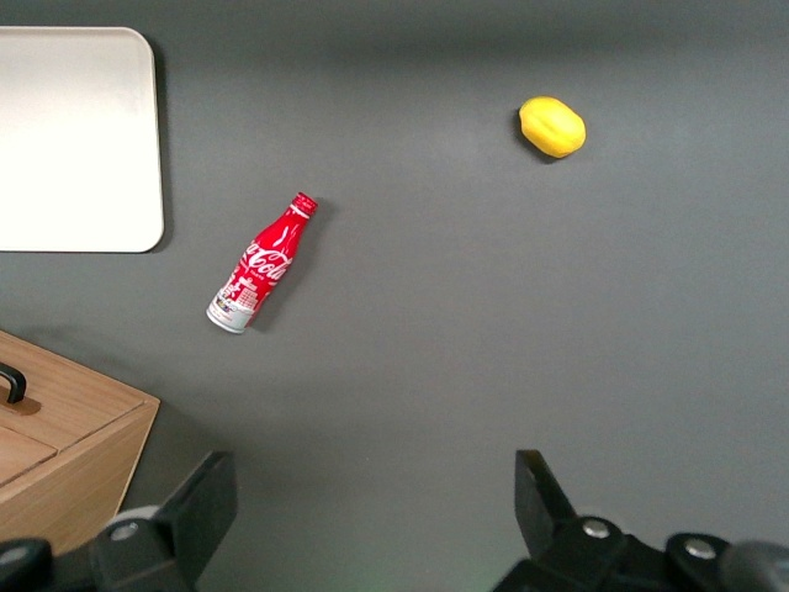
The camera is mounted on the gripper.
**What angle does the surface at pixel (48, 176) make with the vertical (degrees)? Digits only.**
90

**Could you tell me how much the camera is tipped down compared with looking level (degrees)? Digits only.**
82

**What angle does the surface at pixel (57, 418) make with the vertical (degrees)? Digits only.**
1

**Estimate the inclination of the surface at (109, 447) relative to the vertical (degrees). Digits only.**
0

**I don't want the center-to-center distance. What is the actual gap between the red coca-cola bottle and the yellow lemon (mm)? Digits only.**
253

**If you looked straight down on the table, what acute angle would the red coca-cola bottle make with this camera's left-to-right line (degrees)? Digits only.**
54

